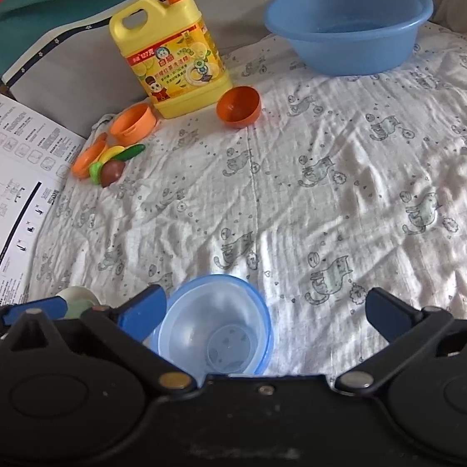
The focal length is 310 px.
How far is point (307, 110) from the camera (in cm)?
41.7
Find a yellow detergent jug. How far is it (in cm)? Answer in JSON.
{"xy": [170, 61], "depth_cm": 45.1}
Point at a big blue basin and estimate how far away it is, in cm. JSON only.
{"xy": [349, 23], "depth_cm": 51.3}
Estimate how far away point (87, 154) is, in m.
0.576
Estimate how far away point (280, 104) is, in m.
0.445
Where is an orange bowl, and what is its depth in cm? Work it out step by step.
Position in the image: (239, 105)
Edges: (223, 123), (256, 90)
Span in the image = √((256 − 223)² + (123 − 90)²) = 47 px
Physical span ≈ 6.8 cm
Depth = focal length × physical span / span in the image = 310 × 6.8 / 47 = 44.9 cm
